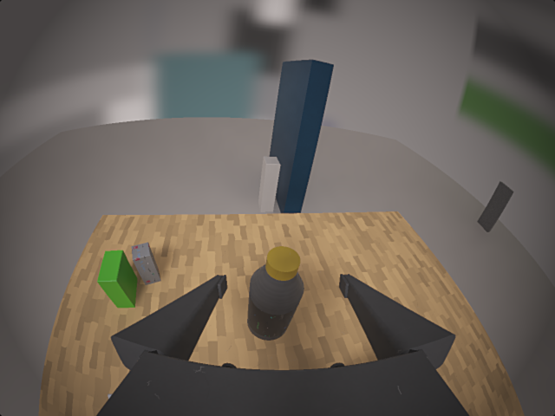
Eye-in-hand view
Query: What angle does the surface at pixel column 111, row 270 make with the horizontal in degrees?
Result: approx. 0°
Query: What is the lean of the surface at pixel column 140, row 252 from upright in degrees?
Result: approx. 89°
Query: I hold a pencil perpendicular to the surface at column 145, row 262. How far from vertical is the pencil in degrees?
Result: approx. 90°
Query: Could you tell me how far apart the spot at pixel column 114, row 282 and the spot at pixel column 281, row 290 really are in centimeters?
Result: approx. 20.3 centimetres
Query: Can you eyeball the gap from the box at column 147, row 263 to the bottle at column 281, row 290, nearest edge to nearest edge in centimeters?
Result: approx. 14.4 centimetres
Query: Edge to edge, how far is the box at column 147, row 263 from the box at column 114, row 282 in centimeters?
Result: approx. 1.2 centimetres
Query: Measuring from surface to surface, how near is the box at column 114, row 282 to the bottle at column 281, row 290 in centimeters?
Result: approx. 16.4 centimetres
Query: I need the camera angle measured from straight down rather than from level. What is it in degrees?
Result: approx. 55°
